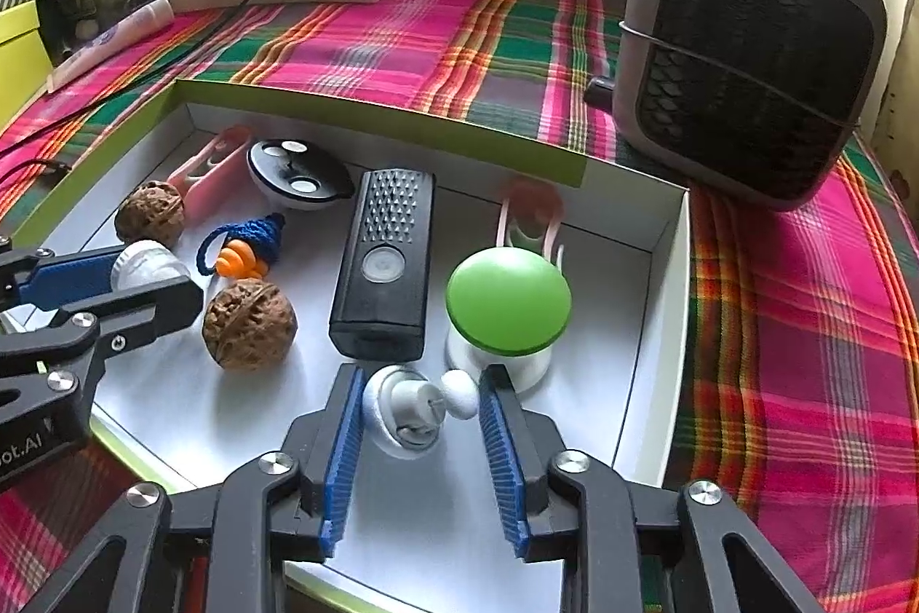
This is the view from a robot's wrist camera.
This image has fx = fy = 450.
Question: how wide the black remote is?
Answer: 2.6 cm

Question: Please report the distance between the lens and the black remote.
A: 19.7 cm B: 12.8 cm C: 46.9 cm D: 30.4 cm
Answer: B: 12.8 cm

